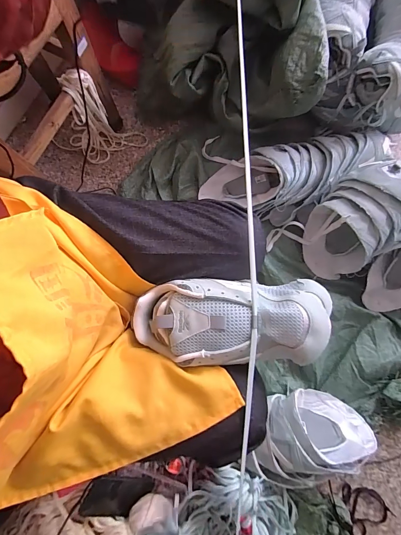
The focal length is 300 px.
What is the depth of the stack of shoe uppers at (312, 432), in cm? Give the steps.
Edges: (255, 450), (377, 449)
True size ≈ 26.0 cm
Size in the image = √((377 − 255)² + (450 − 449)²) = 122 px
Depth = focal length × true size ÷ size in the image = 300 × 26.0 ÷ 122 = 63.9 cm
